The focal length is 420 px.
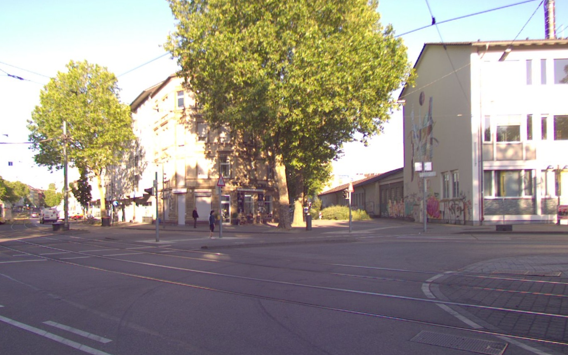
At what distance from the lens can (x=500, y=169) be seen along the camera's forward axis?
1224 inches

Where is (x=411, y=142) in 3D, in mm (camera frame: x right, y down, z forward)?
(12017, -3236, 42561)

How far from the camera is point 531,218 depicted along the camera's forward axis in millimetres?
30844

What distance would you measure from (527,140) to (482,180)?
13.2 feet

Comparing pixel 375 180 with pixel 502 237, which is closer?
pixel 502 237

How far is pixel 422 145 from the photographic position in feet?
130

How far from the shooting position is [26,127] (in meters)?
45.8

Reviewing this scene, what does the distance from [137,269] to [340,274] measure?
5417 millimetres

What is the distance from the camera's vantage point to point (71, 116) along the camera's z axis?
4317cm

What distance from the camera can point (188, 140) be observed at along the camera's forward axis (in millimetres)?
41406

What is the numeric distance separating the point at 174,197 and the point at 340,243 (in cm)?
2679

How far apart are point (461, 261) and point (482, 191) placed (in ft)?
66.6

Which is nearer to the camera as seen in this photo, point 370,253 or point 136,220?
point 370,253

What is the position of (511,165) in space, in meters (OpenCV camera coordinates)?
(15.38, -0.71, 31.06)

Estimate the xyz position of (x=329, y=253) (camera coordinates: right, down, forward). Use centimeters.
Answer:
(154, 259, 1482)

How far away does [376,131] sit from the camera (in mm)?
38120

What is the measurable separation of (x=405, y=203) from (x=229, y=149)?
18513 mm

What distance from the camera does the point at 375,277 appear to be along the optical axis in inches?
377

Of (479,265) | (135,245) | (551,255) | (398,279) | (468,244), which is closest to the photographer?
(398,279)

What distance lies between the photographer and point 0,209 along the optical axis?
53942 millimetres

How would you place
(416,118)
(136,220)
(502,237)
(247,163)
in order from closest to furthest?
(502,237)
(416,118)
(247,163)
(136,220)

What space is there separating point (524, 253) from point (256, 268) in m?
8.94

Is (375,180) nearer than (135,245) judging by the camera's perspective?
No
